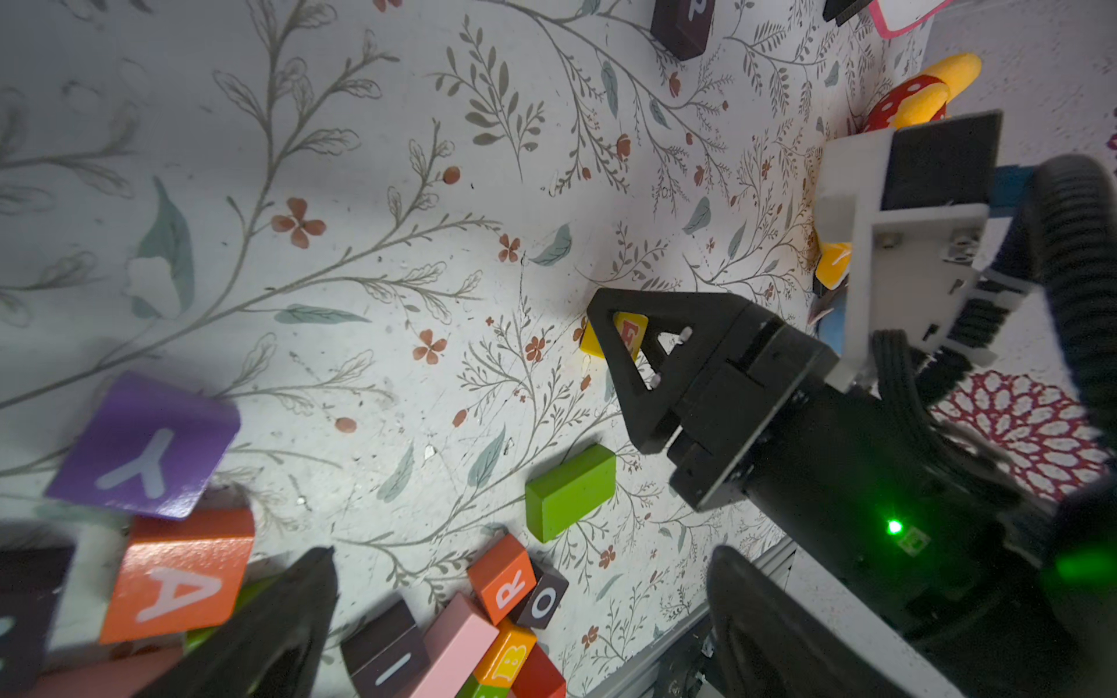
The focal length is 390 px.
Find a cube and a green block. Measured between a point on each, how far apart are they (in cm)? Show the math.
Cube: pixel (381, 650), depth: about 16.4 cm
Green block: pixel (576, 488), depth: about 22.0 cm
Difference across the image: about 9.8 cm
Depth difference = 22.0 - 16.4 = 5.6 cm
Straight-line distance = sqrt(difference across the image^2 + depth difference^2) = sqrt(9.8^2 + 5.6^2) = 11.3 cm
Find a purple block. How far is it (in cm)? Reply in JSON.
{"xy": [141, 461], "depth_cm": 10.4}
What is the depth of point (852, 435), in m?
0.131
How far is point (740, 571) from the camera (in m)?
0.078
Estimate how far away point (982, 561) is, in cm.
10.9
